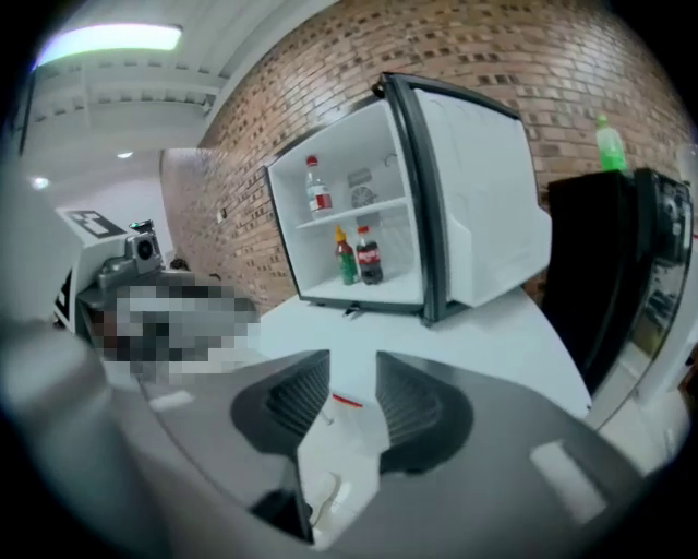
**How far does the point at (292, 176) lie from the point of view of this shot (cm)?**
48.7 cm

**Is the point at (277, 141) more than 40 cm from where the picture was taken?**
Yes

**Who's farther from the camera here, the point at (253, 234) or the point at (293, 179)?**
The point at (253, 234)

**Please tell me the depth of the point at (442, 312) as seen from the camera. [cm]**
27.9 cm

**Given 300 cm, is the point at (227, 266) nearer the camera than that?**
Yes

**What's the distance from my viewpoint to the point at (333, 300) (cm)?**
46.9 cm

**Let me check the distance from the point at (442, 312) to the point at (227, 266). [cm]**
225.9 cm

